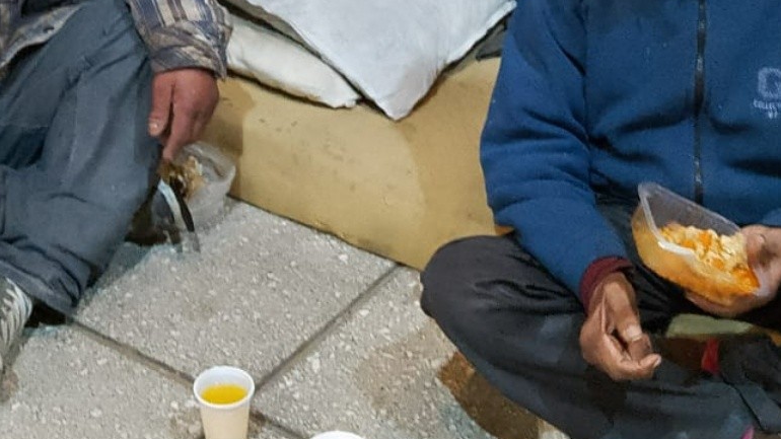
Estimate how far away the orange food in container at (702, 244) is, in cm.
249.2
